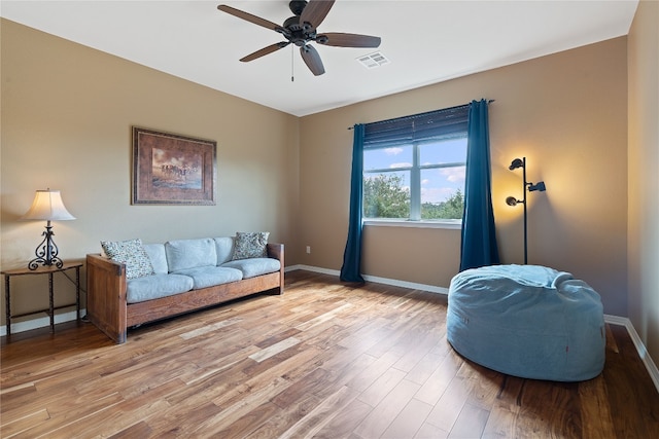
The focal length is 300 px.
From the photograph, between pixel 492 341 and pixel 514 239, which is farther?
pixel 514 239

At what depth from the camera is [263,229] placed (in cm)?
502

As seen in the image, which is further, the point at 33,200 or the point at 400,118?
the point at 400,118

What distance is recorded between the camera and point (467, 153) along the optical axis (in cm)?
369

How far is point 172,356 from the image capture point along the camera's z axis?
2.34 metres

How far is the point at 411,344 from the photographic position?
2.55 m

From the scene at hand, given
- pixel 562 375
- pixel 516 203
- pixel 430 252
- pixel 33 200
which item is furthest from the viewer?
pixel 430 252

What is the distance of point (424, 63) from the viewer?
3480 mm

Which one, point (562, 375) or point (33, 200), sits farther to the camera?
point (33, 200)

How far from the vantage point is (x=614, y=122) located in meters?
2.94

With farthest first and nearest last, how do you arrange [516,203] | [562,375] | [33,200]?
[516,203] > [33,200] > [562,375]

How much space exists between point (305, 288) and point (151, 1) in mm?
3533

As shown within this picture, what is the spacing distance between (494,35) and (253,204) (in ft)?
12.4

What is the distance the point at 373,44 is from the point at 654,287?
269 centimetres

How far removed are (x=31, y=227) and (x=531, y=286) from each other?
4344 millimetres

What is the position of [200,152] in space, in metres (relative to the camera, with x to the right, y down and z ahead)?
(-1.78, -0.92, 4.12)

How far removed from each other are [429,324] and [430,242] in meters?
1.38

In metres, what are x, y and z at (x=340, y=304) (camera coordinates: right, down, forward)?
(0.13, 1.03, 3.60)

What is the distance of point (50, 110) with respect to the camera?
294 cm

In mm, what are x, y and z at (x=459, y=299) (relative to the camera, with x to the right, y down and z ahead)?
(1053, 649, 2422)

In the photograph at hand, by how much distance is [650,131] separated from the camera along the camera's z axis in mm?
2168

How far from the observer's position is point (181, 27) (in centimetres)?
280

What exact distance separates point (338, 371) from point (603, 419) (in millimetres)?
1514
